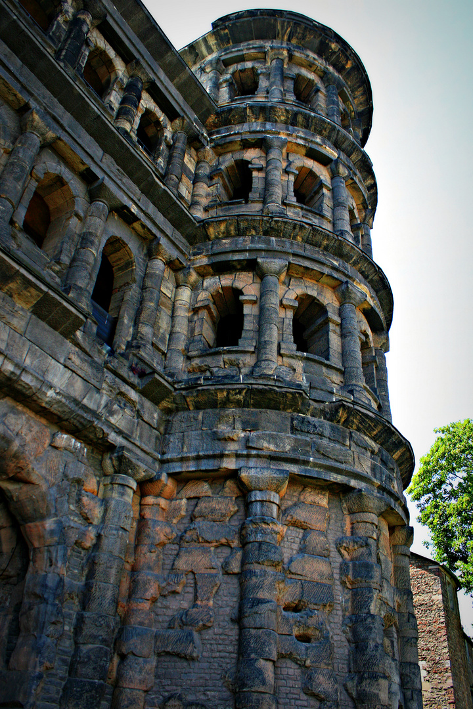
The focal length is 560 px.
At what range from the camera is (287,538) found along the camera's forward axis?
8.70m

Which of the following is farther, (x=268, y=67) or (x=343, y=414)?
(x=268, y=67)

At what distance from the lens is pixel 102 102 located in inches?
428

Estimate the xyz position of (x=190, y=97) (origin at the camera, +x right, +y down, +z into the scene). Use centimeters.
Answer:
(-120, -665, 1453)

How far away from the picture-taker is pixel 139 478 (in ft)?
29.0

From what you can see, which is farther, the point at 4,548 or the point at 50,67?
the point at 50,67

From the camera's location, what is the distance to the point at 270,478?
28.8 ft

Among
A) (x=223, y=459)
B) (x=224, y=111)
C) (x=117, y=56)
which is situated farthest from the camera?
(x=224, y=111)

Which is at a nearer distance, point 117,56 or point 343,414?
point 343,414

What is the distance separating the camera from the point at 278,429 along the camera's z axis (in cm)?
939

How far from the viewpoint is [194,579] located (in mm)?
8359

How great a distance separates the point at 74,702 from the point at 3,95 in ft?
28.8

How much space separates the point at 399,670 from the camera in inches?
371

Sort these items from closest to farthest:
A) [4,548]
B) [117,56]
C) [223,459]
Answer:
1. [4,548]
2. [223,459]
3. [117,56]

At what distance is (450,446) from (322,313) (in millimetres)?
11186

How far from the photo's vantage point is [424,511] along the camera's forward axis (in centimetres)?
1964

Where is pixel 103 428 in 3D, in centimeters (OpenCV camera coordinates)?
(-199, 111, 841)

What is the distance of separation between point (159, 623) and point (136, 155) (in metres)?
8.27

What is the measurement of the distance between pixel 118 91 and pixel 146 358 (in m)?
6.35

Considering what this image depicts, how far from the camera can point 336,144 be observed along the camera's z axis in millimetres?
15523

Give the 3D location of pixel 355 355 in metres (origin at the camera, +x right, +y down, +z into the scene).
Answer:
(2.38, 0.02, 11.30)

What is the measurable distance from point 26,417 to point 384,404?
26.2 feet

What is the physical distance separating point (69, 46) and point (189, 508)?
8.79 meters
